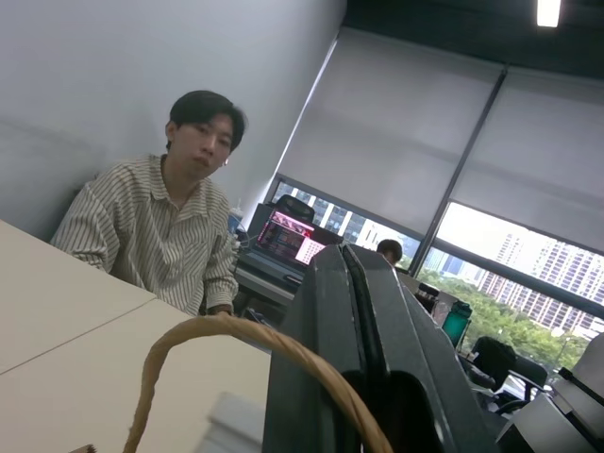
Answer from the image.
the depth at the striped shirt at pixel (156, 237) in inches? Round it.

Its depth is about 37 inches.

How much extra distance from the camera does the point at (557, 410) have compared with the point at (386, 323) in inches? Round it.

Just about 9 inches.

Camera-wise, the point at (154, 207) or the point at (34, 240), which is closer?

It's the point at (34, 240).

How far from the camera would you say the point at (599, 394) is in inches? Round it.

It's 11 inches away.

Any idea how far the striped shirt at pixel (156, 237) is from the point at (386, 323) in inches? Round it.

The distance is about 38 inches.

